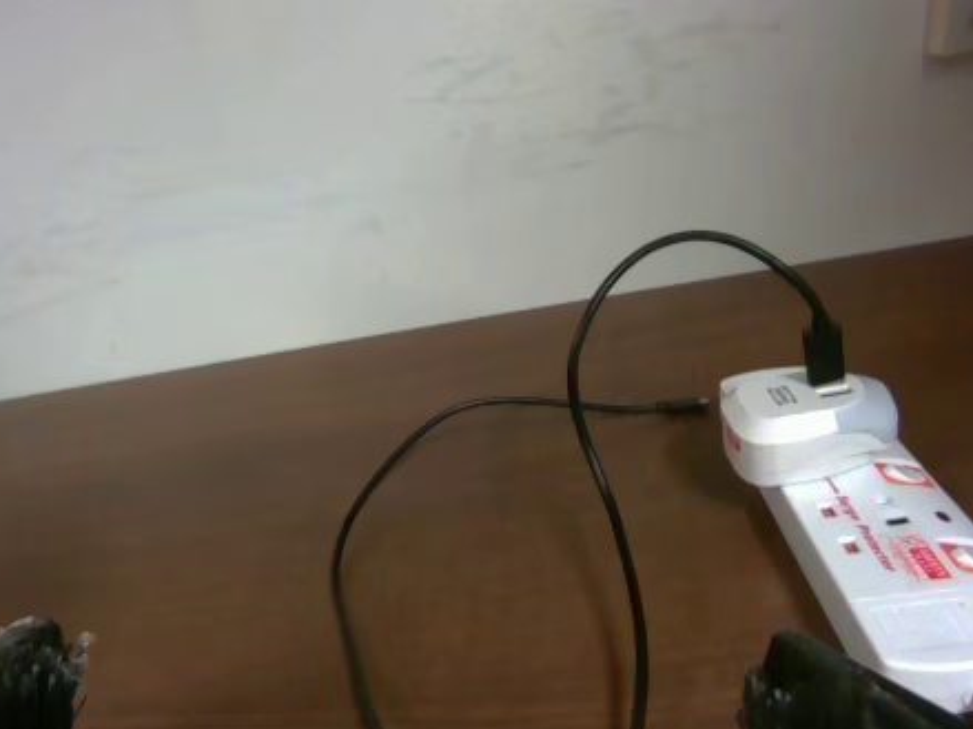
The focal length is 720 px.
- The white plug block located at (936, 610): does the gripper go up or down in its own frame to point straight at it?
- down
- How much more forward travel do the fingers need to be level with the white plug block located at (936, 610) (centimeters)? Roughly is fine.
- roughly 13 cm
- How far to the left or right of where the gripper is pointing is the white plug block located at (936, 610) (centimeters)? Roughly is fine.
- 18 cm to the right
